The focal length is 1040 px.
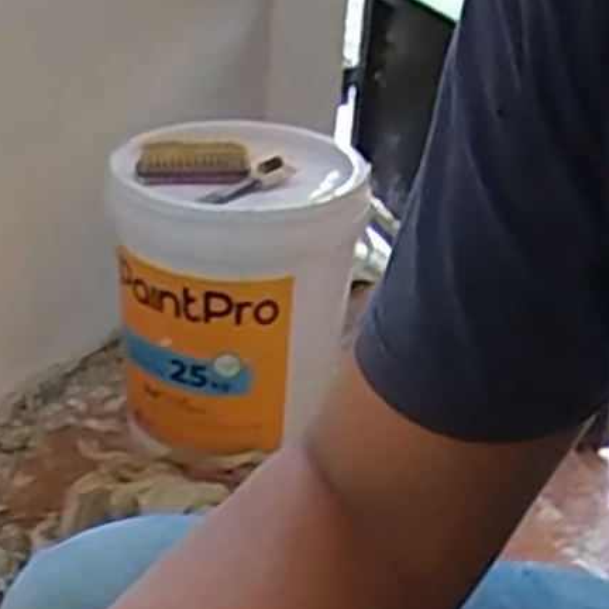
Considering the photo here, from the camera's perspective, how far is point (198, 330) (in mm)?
1183

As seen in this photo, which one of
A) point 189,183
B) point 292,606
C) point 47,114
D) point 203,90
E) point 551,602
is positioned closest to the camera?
point 292,606

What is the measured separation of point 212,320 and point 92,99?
506 millimetres

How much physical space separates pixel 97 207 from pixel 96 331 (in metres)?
0.190

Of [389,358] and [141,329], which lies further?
[141,329]

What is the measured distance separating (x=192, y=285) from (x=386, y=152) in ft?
2.706

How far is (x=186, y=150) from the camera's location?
119.8 centimetres

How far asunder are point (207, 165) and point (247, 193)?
6.5 cm

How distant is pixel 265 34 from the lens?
1.748 m

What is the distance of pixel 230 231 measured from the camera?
1.116 meters

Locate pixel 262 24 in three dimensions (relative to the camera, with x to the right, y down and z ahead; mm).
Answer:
(-70, -453, 1740)

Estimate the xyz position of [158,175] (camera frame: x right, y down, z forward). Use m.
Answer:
(-0.165, -0.145, 1.184)

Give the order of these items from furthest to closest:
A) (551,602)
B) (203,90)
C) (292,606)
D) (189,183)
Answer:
(203,90) → (189,183) → (551,602) → (292,606)

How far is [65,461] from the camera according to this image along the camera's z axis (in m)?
1.338

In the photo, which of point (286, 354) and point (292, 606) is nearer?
point (292, 606)

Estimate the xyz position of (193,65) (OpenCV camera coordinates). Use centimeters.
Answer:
(-17.4, -37.2, 165.9)

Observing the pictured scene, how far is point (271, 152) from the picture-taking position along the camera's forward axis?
3.983ft

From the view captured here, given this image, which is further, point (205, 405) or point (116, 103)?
point (116, 103)

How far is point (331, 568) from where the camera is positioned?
36.0 centimetres

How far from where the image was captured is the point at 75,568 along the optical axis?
434 mm

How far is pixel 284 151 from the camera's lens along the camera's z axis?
122.5cm

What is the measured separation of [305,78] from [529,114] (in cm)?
156.3

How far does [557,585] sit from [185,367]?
0.782m
